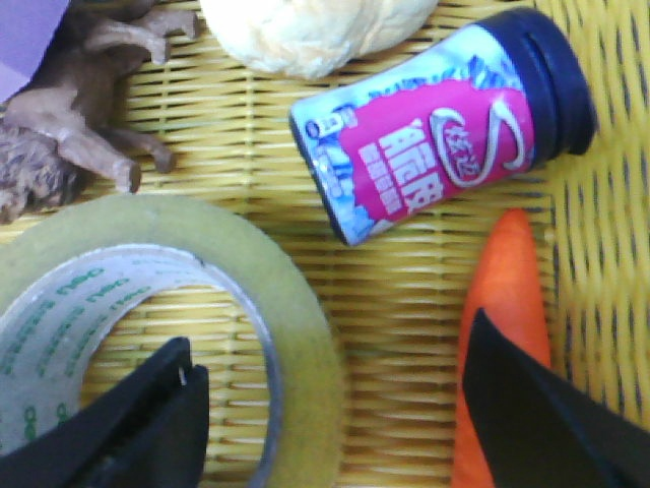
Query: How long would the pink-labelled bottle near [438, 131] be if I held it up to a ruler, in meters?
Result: 0.080
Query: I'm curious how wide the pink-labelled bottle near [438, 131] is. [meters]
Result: 0.044
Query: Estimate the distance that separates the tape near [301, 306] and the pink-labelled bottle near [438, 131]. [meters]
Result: 0.063
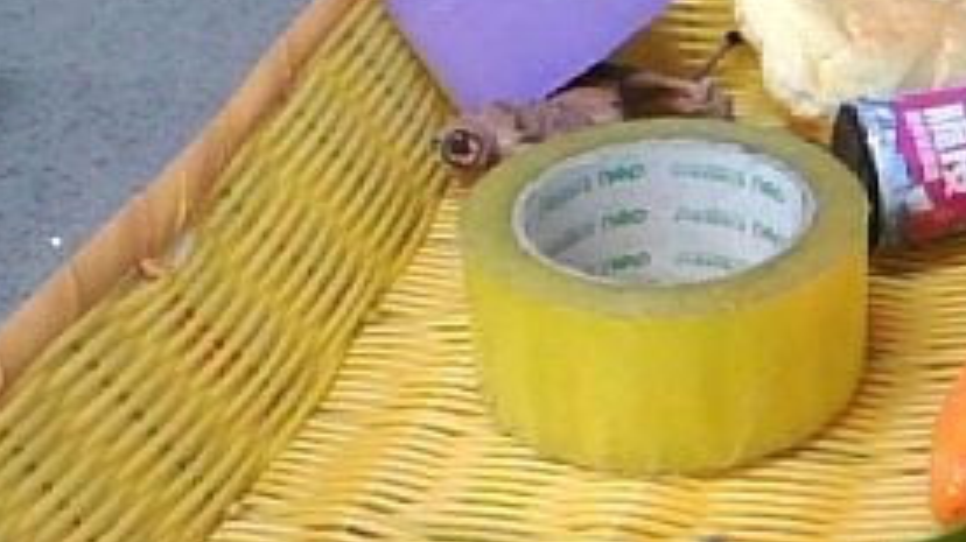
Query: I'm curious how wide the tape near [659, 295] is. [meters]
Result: 0.104
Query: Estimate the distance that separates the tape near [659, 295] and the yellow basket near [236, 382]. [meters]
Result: 0.120
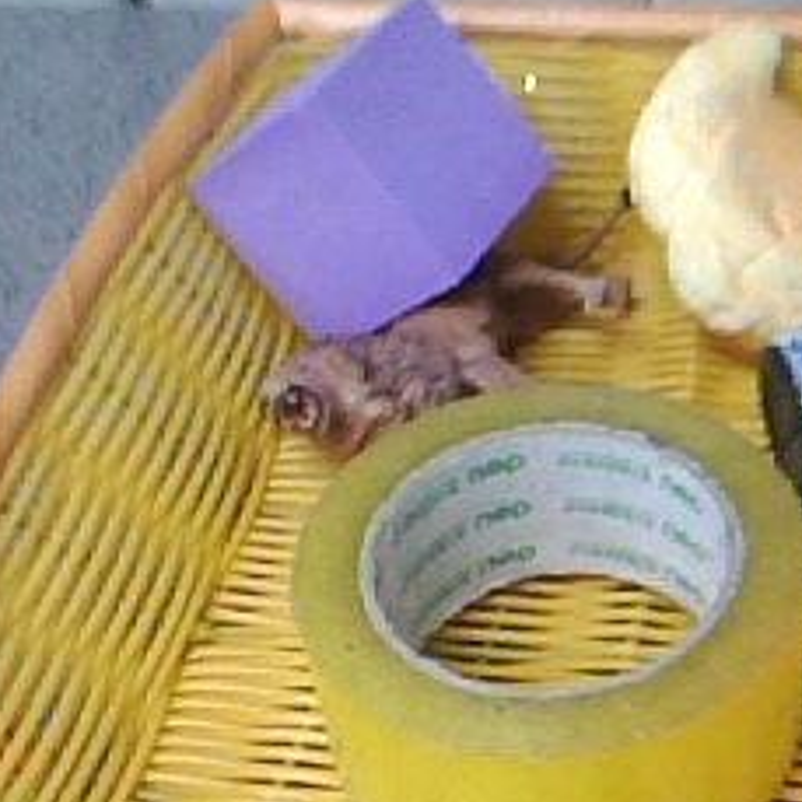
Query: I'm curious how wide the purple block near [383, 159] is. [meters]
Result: 0.083
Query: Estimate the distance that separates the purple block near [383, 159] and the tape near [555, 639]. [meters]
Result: 0.129
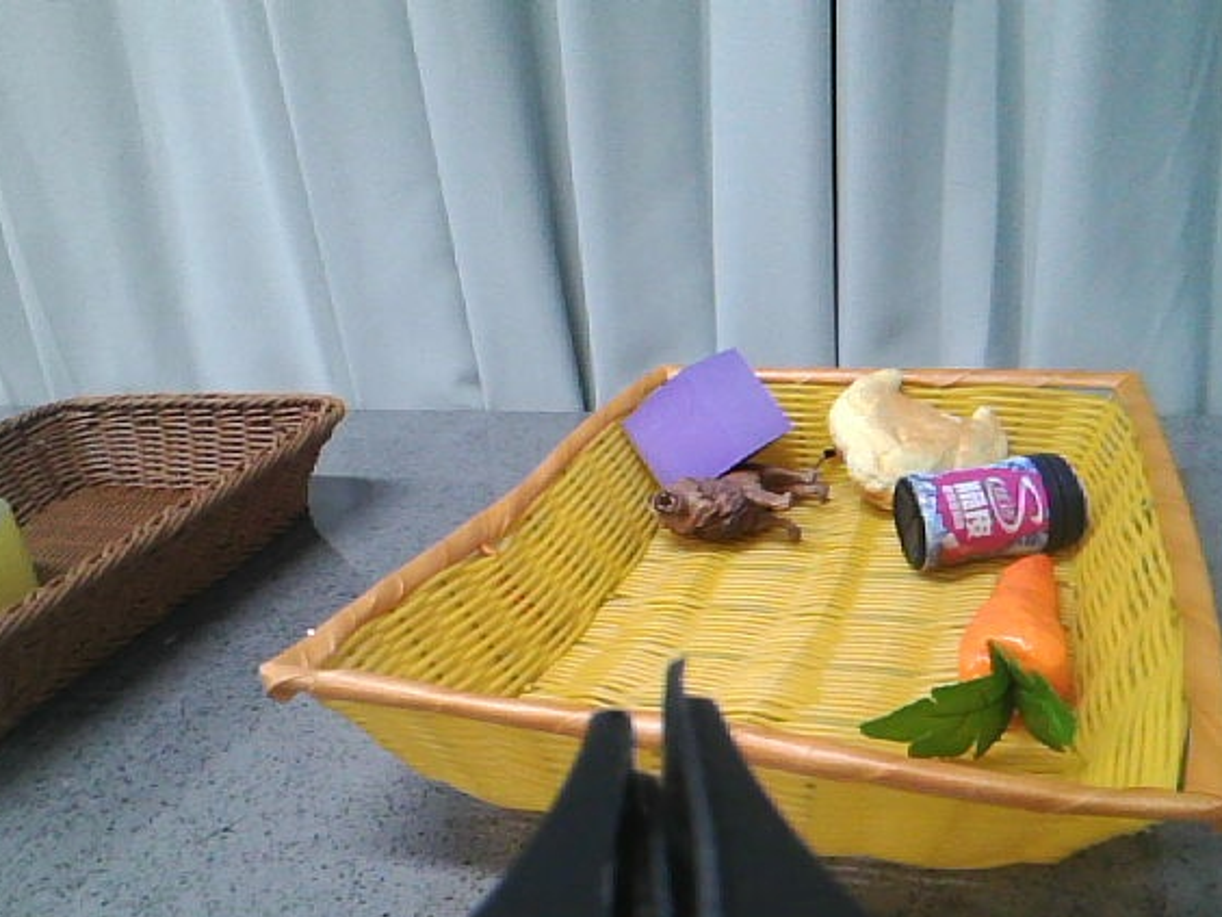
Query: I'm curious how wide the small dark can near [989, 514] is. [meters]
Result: 0.044
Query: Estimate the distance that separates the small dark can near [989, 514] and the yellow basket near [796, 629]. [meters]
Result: 0.108
